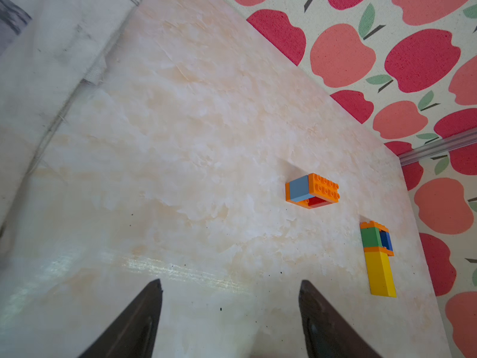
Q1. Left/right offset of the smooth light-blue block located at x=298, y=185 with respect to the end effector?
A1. 4.5 inches to the right

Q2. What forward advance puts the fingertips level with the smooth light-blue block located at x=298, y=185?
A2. about 9.1 inches

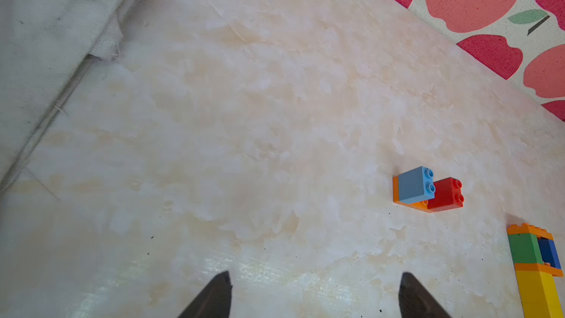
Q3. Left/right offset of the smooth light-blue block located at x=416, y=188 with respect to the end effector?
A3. 4.5 inches to the right

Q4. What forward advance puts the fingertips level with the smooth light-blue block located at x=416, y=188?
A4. about 6.6 inches

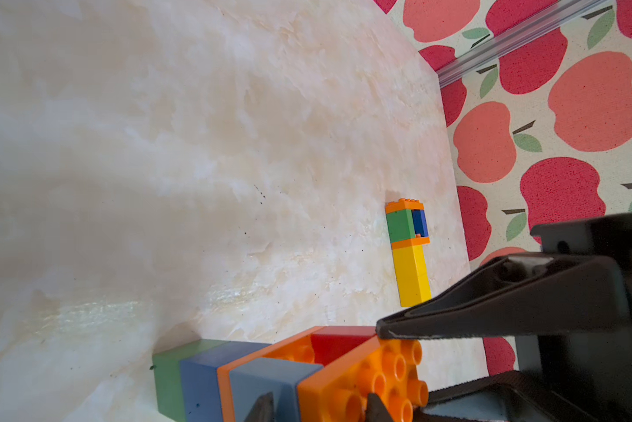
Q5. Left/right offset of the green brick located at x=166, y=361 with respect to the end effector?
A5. 3.3 inches to the left

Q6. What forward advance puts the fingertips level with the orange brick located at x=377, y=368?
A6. about 0.5 inches

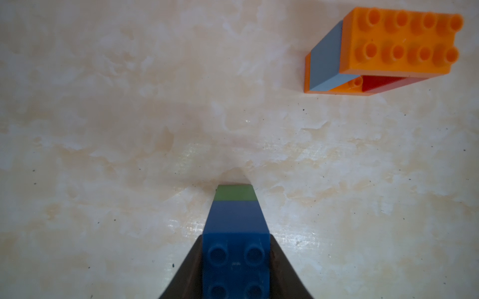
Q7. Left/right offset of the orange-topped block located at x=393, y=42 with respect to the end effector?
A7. 3.5 inches to the right

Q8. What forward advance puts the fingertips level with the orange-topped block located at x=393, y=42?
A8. about 1.9 inches

